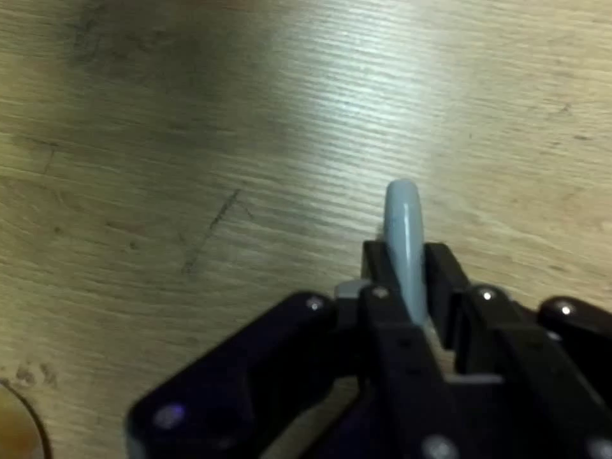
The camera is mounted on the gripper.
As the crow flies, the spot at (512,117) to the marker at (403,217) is 8.3 cm.
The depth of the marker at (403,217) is 17.1 cm.
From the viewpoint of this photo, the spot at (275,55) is 22.3 cm away.
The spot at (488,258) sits 19.7 cm from the camera.
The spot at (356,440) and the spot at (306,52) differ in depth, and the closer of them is the spot at (356,440).
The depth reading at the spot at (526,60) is 21.5 cm.
